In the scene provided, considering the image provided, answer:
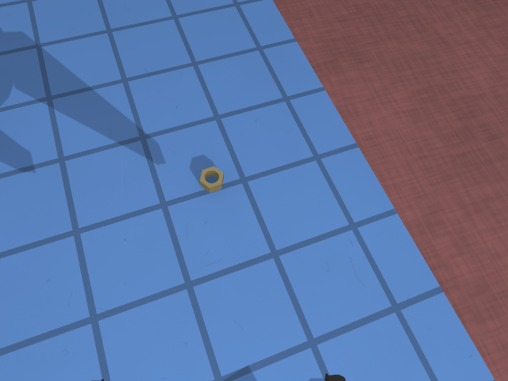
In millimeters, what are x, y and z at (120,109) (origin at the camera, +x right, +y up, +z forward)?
(-88, 53, 261)

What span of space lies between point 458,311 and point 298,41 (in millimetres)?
210

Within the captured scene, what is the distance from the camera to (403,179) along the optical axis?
25.1 cm

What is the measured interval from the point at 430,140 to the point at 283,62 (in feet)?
0.376

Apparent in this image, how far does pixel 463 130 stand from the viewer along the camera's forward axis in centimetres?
27.1

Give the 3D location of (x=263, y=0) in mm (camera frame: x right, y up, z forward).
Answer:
(8, 151, 318)

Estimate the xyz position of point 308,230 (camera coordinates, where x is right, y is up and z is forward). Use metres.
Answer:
(0.032, -0.023, 0.231)

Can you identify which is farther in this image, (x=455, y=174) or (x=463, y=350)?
(x=455, y=174)

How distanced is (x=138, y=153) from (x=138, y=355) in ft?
0.383

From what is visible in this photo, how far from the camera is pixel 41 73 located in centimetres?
27.1

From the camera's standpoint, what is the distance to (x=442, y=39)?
31.0 cm

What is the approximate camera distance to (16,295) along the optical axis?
204 millimetres

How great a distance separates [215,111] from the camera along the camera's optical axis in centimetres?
26.5

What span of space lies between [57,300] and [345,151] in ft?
0.614

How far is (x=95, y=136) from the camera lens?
0.251m

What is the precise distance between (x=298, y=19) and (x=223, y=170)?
147mm

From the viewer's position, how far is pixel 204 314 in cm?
20.6

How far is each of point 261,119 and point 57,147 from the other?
0.424 ft

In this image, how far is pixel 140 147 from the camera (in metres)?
0.249
